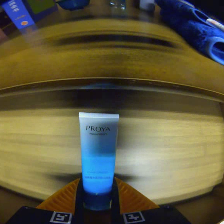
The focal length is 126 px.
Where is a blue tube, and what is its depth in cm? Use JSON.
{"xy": [98, 157], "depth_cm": 11.2}
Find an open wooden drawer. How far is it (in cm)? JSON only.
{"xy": [11, 149], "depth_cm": 18.5}
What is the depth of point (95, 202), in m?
0.12
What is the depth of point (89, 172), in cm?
11.6
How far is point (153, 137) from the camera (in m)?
0.17
